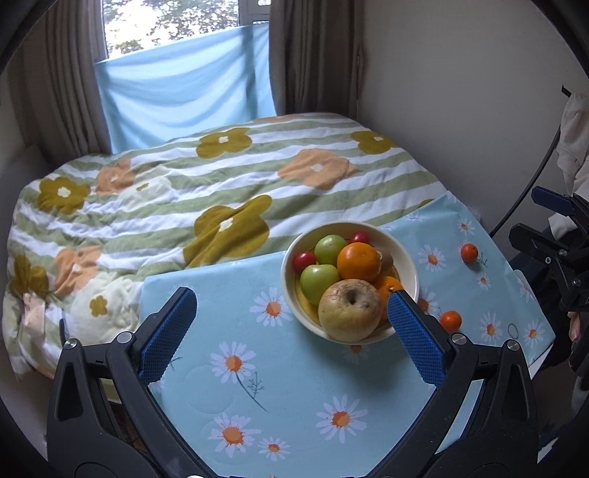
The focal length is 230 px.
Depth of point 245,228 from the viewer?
approximately 61.3 cm

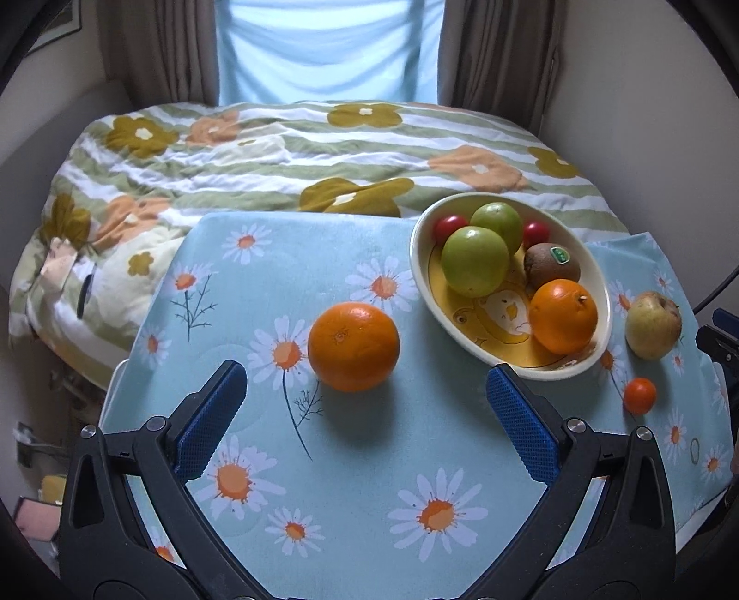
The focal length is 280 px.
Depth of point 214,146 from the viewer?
approximately 79.1 cm

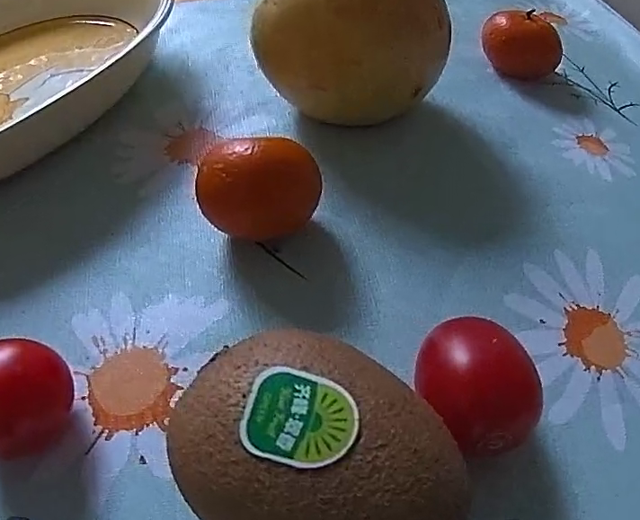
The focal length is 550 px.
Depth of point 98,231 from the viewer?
approximately 17.6 cm

